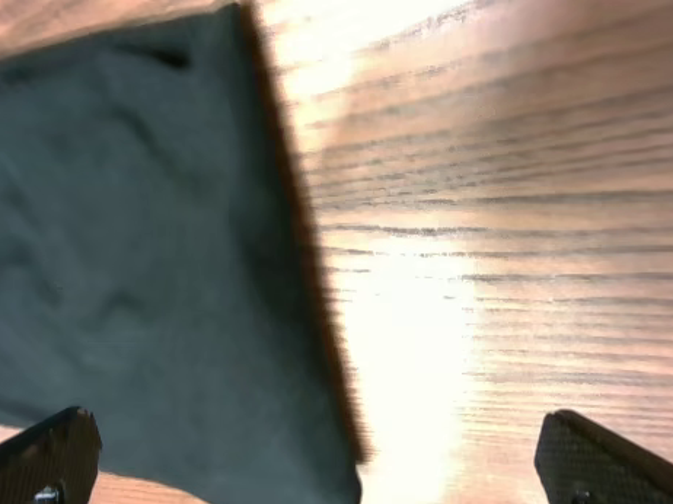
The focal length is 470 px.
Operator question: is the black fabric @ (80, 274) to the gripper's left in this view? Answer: yes
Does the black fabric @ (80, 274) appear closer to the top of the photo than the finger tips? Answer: yes
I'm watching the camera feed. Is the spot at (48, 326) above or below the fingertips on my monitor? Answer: above
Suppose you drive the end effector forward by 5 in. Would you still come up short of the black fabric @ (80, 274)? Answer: no
